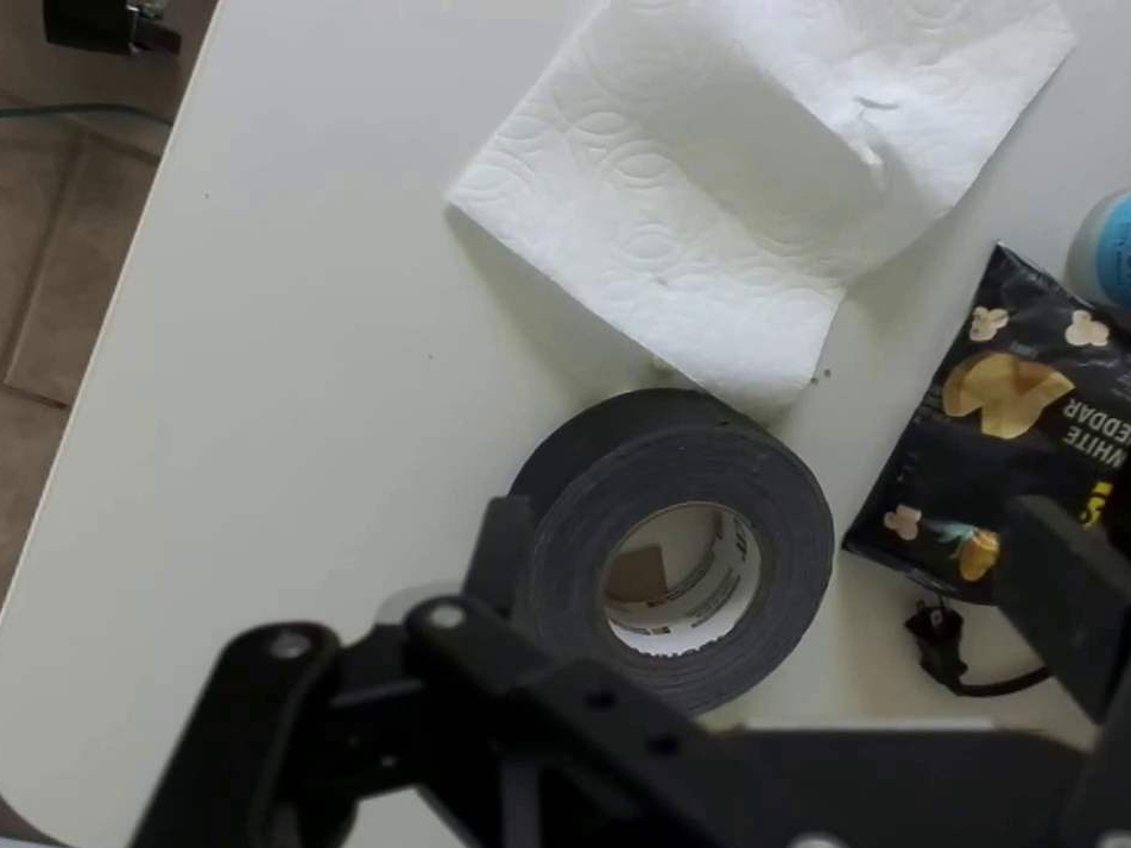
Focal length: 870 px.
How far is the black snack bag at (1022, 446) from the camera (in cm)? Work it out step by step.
Real size ≈ 15.7 cm
Edges: (946, 592), (1095, 308)
Size in pixels = √((1095 − 946)² + (592 − 308)²) = 321 px
Distance from the camera = focal length × real size / size in pixels = 870 × 15.7 / 321 = 42.6 cm
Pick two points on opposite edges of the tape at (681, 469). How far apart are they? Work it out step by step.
Real size ≈ 15.7 cm
Edges: (521, 471), (817, 609)
Size in pixels = √((817 − 521)² + (609 − 471)²) = 327 px
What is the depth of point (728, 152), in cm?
39.0
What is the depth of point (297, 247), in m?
0.361
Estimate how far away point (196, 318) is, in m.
0.359
